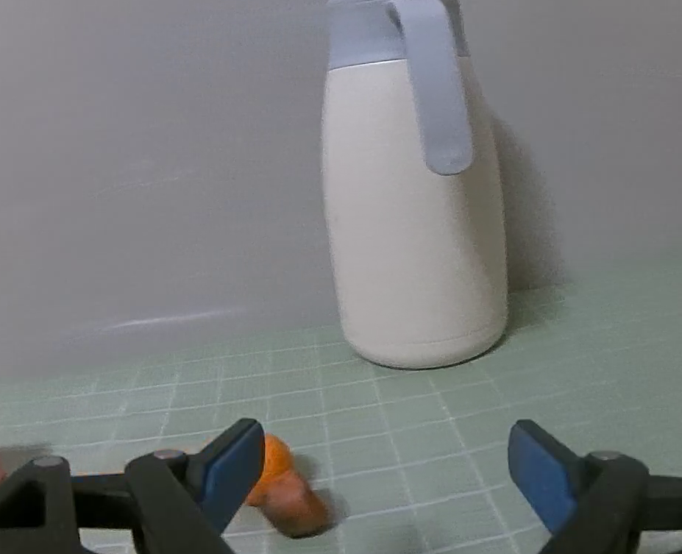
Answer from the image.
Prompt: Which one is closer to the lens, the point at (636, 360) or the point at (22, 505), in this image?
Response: the point at (22, 505)

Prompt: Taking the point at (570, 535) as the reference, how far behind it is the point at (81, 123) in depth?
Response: 37.3 centimeters

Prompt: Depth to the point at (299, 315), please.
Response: 49.3 centimeters

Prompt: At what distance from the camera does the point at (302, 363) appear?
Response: 41.1 centimeters

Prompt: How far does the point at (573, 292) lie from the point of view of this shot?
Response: 45.5 centimeters

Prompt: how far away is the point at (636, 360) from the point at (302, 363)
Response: 24.6 centimeters

